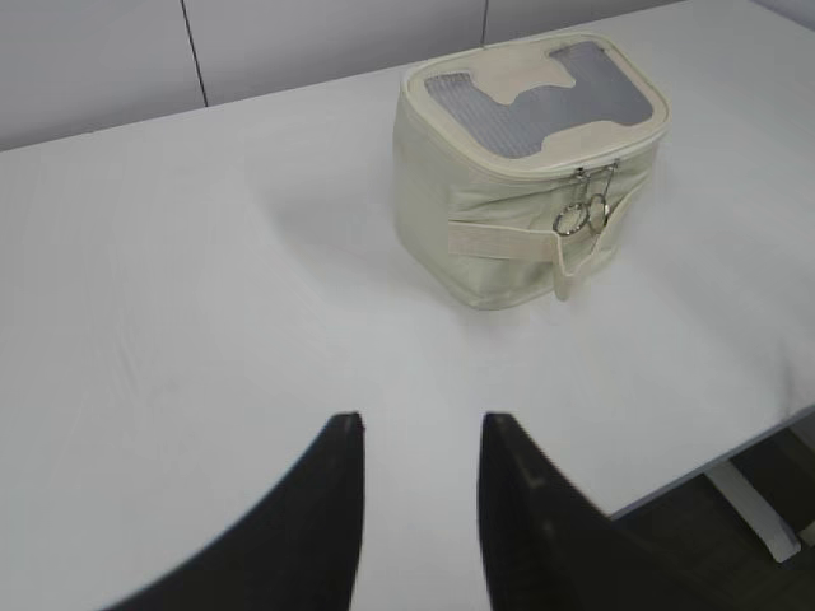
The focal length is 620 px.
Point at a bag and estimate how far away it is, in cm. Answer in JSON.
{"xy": [525, 139], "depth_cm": 40.1}
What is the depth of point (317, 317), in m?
0.466
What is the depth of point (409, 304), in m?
0.478
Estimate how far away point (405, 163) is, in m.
0.451
